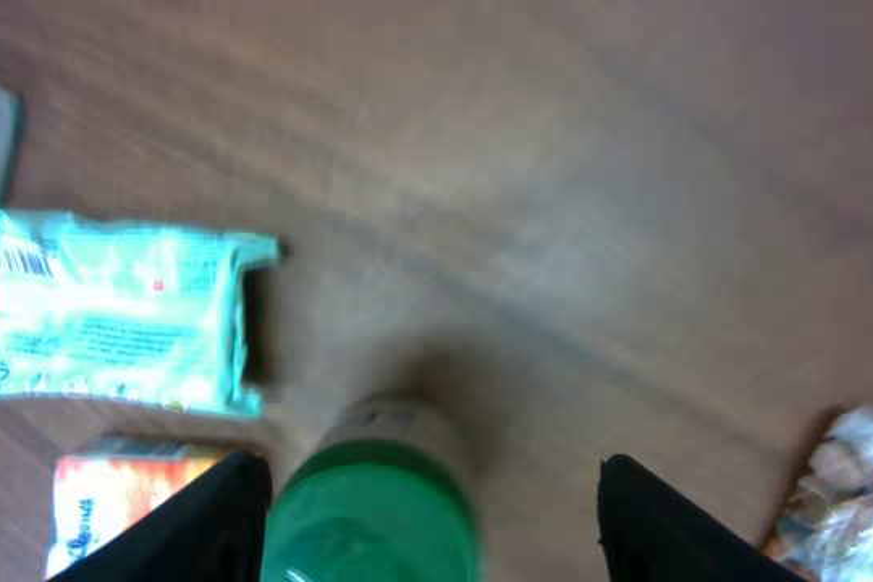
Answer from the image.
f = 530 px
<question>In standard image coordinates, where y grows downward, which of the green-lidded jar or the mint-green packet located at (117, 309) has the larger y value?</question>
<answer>The green-lidded jar.</answer>
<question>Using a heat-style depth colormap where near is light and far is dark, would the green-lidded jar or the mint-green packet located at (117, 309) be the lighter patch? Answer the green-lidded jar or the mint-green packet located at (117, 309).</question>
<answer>The green-lidded jar.</answer>
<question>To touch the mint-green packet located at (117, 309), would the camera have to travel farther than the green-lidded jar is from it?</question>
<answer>Yes.</answer>
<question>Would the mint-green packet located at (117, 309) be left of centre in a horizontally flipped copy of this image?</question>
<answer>No.</answer>
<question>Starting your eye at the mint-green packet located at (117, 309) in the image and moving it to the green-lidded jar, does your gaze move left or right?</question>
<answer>Right.</answer>
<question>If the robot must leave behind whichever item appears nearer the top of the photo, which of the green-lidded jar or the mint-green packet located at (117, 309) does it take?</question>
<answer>The green-lidded jar.</answer>
